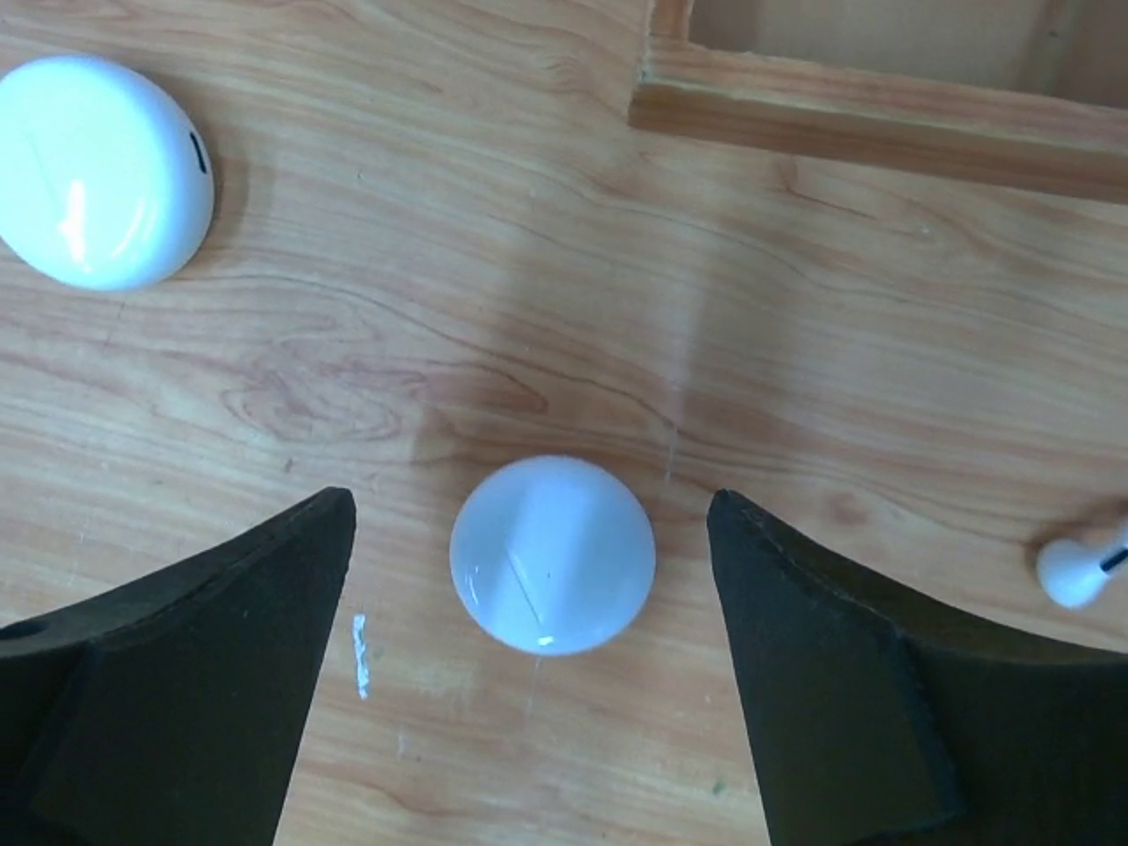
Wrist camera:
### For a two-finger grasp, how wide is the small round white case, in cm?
Approximately 4.9 centimetres.

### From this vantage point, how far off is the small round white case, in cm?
Approximately 15.8 centimetres.

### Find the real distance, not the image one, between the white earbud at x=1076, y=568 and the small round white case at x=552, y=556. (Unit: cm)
Approximately 12.6 centimetres.

